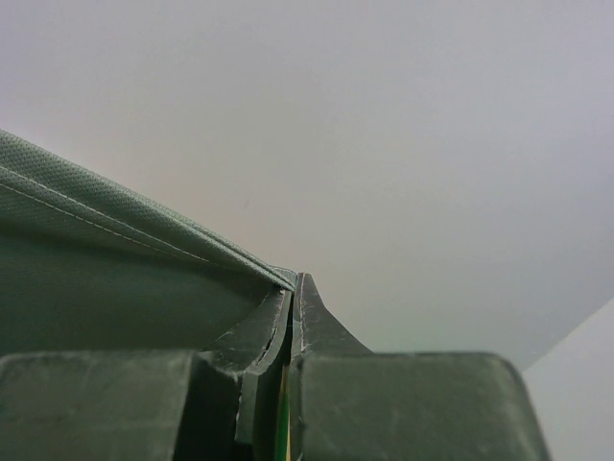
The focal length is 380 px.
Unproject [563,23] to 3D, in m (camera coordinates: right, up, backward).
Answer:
(0.280, 0.230, -0.412)

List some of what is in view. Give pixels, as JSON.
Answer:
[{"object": "hem", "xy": [115, 221]}]

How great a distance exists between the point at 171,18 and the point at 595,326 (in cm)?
70.5

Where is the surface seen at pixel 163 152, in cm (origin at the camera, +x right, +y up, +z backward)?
(-23.3, 13.0, -60.5)

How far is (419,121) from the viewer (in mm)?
486

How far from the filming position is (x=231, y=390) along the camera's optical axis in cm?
4.5

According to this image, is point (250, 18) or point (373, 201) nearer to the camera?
point (250, 18)

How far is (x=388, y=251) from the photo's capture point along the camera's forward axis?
588 millimetres

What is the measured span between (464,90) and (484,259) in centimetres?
24.3

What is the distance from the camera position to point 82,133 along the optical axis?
628 mm

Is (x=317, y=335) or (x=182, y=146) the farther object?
(x=182, y=146)

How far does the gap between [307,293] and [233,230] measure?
54.4cm

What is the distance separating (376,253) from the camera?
595 mm

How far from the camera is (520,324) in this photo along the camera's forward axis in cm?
58.8

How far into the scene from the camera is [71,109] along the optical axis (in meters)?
0.610

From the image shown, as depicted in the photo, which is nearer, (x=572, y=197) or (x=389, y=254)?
(x=572, y=197)

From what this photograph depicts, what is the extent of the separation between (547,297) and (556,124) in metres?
0.255

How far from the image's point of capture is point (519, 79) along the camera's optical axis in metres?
0.438
